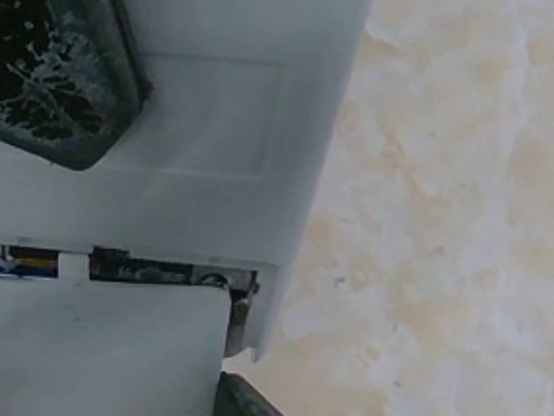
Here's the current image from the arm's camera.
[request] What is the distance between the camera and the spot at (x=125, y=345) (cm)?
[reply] 12.9
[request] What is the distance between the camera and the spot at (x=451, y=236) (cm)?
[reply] 32.6
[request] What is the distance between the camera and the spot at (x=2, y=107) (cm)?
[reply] 8.5
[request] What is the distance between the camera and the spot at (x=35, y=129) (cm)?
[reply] 8.8
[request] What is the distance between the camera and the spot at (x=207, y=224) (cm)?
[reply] 11.2
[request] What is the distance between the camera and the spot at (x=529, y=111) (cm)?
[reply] 33.0
